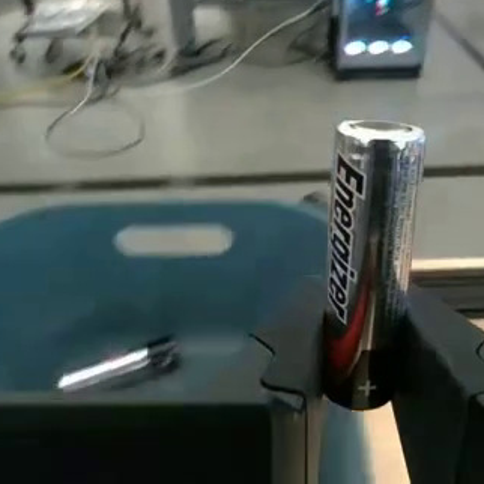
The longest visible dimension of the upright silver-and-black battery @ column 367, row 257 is 4.8 cm.
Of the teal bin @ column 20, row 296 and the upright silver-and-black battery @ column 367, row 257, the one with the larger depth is the teal bin.
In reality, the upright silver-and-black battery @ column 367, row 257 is 1.3 cm wide.
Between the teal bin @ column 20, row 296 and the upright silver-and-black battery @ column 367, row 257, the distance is 17.0 cm.
